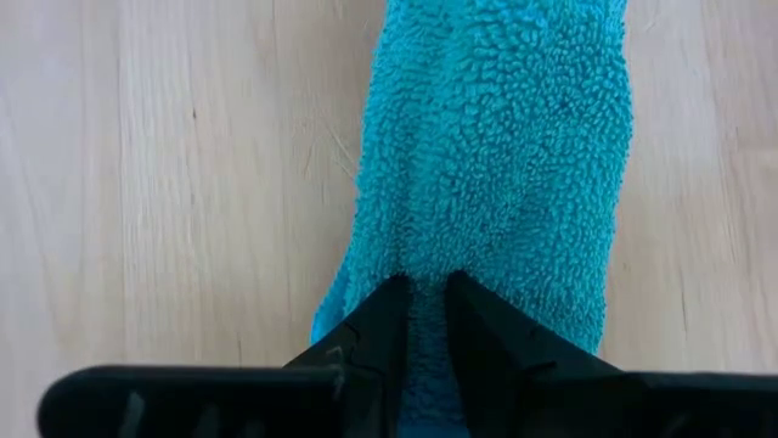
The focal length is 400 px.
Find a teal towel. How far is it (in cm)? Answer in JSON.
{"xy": [499, 116], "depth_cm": 10.0}
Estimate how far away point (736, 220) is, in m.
0.128
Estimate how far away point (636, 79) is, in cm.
13.0
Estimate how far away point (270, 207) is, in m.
0.119
